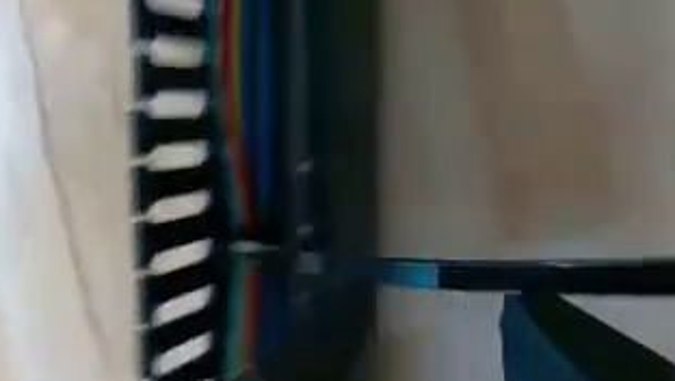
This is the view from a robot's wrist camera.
Judging by eye, pixel (483, 195) is 191 millimeters from the camera.
Given pixel (55, 252) and pixel (637, 37), the farther one from the lens is pixel (55, 252).
Pixel (576, 182) lies at roughly 181 millimeters from the camera.
The distance separating pixel (665, 310) and pixel (665, 33) is roughly 70 millimeters.
The picture puts pixel (665, 310) at a depth of 175 millimeters.
Pixel (665, 33) appears at a camera distance of 169 millimeters.
